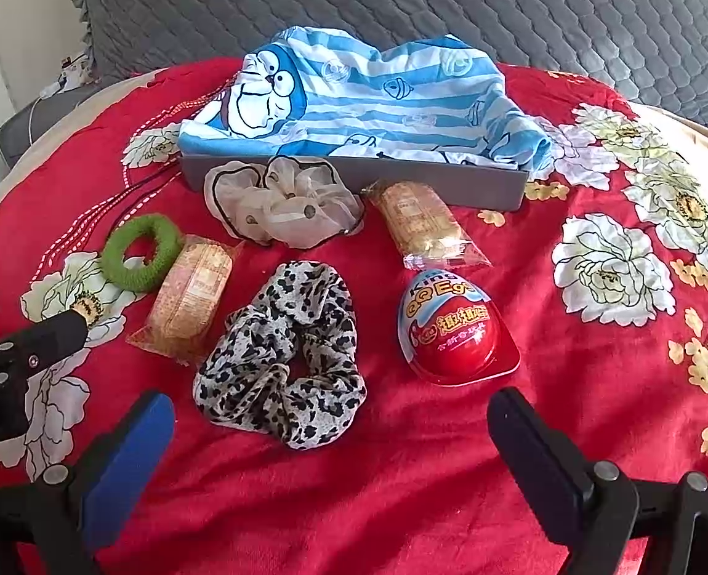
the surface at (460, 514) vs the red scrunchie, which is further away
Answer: I can't answer that: there isn't a red scrunchie in the photo.
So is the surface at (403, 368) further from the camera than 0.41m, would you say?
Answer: no
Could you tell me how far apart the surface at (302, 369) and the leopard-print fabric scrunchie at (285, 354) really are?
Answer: 0.019m
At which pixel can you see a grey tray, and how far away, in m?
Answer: (482, 188), 0.273m
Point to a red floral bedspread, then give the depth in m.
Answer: (614, 375), 0.173m
